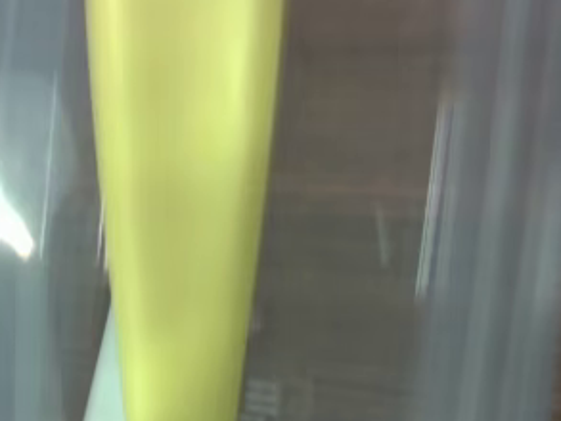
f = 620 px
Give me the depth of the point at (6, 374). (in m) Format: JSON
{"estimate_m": 0.226}
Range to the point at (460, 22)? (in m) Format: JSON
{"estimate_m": 0.215}
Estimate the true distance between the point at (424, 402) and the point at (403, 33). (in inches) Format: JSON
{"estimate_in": 4.8}
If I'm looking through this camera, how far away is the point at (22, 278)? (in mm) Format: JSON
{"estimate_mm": 226}
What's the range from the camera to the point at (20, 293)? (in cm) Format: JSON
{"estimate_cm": 22.6}
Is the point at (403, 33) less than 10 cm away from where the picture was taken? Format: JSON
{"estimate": false}
